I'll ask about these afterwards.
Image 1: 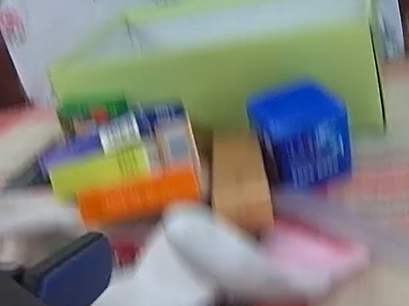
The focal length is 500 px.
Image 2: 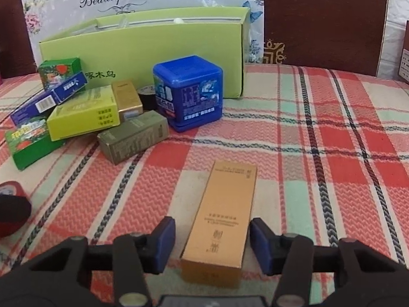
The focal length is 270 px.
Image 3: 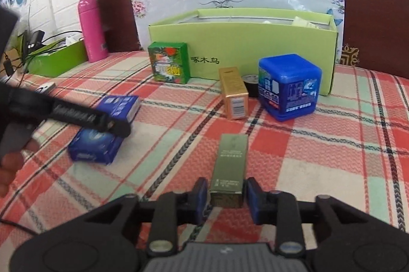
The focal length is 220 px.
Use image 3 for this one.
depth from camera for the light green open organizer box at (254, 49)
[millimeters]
270 millimeters
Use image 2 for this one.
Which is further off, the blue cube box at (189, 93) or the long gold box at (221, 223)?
the blue cube box
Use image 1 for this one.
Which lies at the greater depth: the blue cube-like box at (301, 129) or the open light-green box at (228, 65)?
the open light-green box
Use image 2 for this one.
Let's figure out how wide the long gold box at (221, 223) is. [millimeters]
27 millimeters
